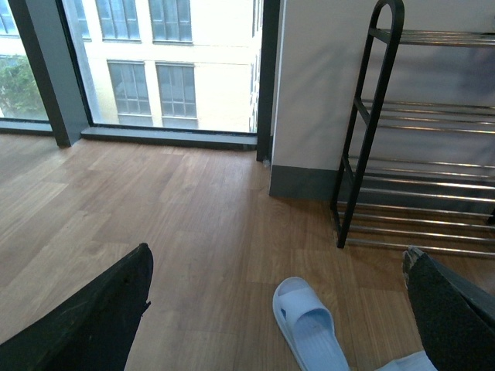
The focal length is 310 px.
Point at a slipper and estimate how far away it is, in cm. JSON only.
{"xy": [309, 328], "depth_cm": 57.8}
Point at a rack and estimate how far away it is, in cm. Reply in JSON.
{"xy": [372, 124], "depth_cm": 57.6}
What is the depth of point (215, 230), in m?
0.853
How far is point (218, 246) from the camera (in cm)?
80.2
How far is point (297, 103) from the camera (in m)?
0.816
